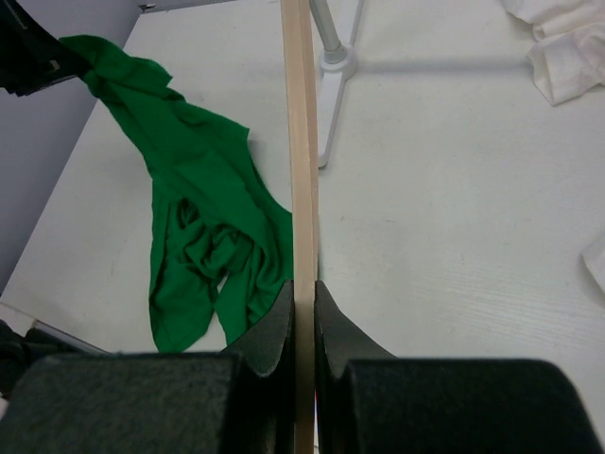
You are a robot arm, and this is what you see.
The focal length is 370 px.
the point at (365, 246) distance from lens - 472 millimeters.
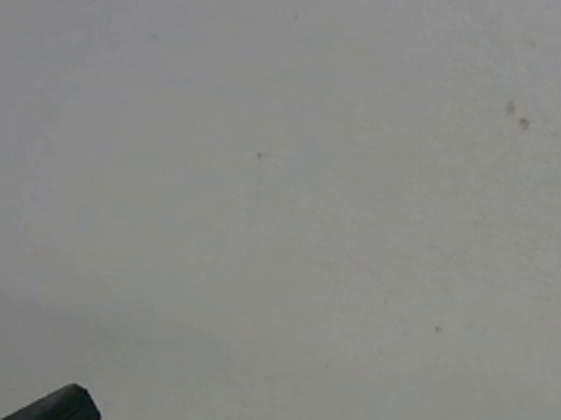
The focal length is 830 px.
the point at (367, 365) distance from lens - 374 millimeters.
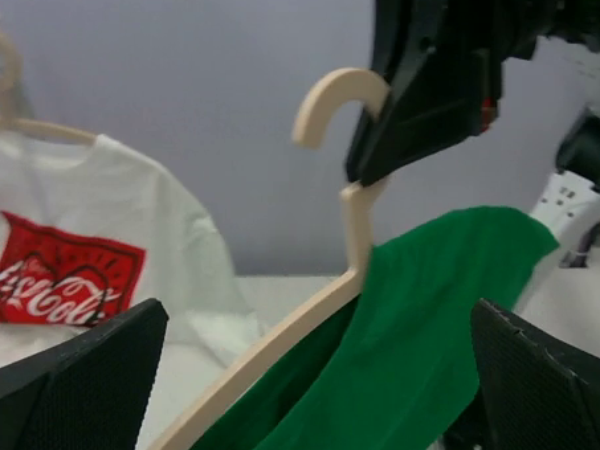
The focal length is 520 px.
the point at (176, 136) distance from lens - 797 millimeters.
